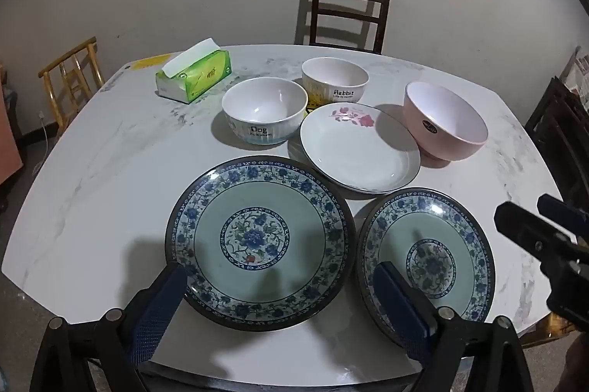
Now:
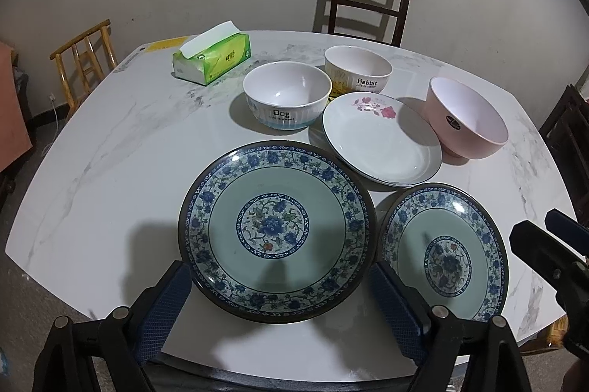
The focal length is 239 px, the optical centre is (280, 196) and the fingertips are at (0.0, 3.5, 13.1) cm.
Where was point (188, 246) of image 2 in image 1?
[176, 261]
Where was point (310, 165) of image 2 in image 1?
[289, 178]
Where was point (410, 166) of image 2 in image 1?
[388, 173]
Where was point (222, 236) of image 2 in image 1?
[207, 251]
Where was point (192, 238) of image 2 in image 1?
[179, 253]
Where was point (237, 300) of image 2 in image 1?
[223, 310]
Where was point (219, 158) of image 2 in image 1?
[201, 176]
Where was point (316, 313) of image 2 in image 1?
[298, 320]
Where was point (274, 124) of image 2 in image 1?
[253, 140]
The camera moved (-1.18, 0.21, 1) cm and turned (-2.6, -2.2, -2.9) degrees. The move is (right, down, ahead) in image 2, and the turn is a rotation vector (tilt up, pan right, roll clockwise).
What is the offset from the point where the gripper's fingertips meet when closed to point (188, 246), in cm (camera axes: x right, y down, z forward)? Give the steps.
Match in image 1: (176, 261)
Lens distortion: too large to triangulate
Estimated depth ≈ 21.5 cm
Right of the camera ≈ -8.9 cm
Down from the camera ≈ 4.8 cm
From the fingertips = (right, down, depth) − fingertips = (-8.9, 4.8, 21.5) − (0.0, 3.5, 13.1) = (-8.9, 1.3, 8.4) cm
Between the fingers? no
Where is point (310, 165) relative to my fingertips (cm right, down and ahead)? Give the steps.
Match in image 1: (289, 178)
Lens distortion: small
Without the rotation = (289, 178) rotated by (2.6, 2.2, 2.9) degrees = (299, 168)
Disparity in x = 299 − 310 = -11 px
Pixels from centre = 299 − 280 = 19 px
Depth = (focal length × move right − pixels from centre × move ahead) / disparity = (239 × (-1.18) − 19 × 1) / (-11) = (-282.02 − 19) / (-11) = -301.02 / (-11) = 27.4 cm
Right of the camera ≈ 3.4 cm
Down from the camera ≈ -3.7 cm
From the fingertips = (right, down, depth) − fingertips = (3.4, -3.7, 27.4) − (0.0, 3.5, 13.1) = (3.4, -7.2, 14.3) cm
Between the fingers? no
